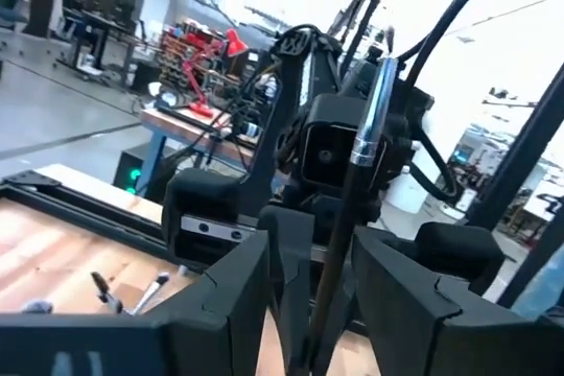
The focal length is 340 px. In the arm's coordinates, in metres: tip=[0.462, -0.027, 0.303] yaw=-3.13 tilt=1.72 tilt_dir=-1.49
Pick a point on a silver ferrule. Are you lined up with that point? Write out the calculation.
Silver ferrule: pixel (369, 134)
Spot straight below the gripper: (317, 250)
Gap right in the image ≈ -0.003 m
Gap up in the image ≈ -0.005 m (measured parallel to the ground, though from here the point appears above the landing spot)
Image right, in the arm's axes = (cos(yaw), sin(yaw)) = (cos(-3.13), sin(-3.13)) = (-1.000, -0.012)
Image up, in the arm's axes = (-sin(yaw), cos(yaw)) = (0.012, -1.000)
Move = gap right × image right + gap up × image up = -0.003 × (-1.000, -0.012) + (-0.005) × (0.012, -1.000) = (0.003, 0.005) m
Goal = tip + move = (0.462, -0.027) + (0.003, 0.005) = (0.465, -0.022) m
Distance to move = √(0.003² + 0.005²) = 0.006 m
Lined up (within 0.02 m)? 0.006 < 0.02, so yes
